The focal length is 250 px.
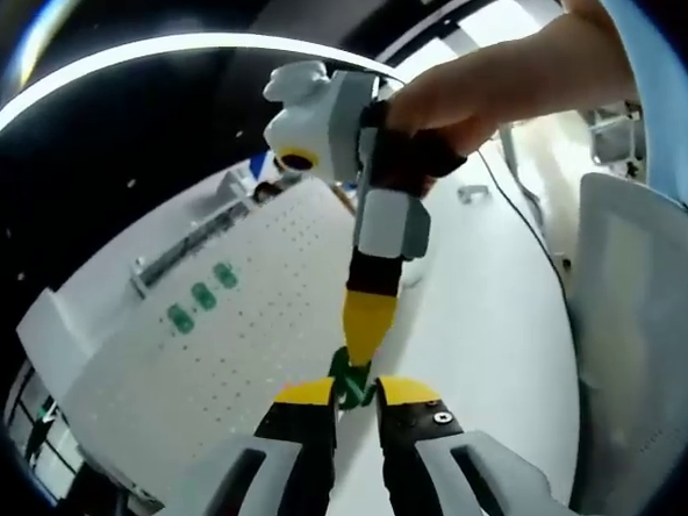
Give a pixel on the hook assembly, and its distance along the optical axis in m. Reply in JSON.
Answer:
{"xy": [352, 380], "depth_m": 0.129}

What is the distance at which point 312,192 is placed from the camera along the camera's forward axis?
558 millimetres

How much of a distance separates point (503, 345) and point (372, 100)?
331mm

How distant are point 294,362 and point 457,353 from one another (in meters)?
0.26

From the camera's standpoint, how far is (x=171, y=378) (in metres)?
0.25

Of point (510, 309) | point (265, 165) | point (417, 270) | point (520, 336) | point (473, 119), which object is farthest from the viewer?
point (265, 165)

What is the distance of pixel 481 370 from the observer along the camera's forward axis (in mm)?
271

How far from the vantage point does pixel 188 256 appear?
2.52 m

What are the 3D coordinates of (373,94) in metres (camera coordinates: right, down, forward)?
(0.017, -0.097, 0.123)

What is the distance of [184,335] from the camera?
28.6cm

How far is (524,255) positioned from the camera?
1.214 ft

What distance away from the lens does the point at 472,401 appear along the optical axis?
9.50 inches

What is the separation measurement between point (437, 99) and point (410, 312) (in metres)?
0.47

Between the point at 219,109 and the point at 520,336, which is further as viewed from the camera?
the point at 219,109

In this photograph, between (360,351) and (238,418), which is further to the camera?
(238,418)

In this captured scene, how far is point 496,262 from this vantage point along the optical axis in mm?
425

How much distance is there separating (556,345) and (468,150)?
25.5 cm

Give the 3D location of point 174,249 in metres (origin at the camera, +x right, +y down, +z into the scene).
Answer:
(-1.697, -0.094, 2.060)
